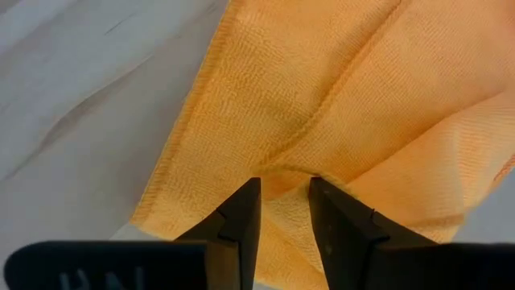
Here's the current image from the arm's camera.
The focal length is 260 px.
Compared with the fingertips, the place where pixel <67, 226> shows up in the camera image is lower.
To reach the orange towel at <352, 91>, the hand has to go right.
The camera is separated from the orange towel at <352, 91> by 13.0 centimetres.
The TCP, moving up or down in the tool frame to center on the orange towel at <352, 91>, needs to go 3.7 centimetres up.
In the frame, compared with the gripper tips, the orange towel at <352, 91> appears higher.
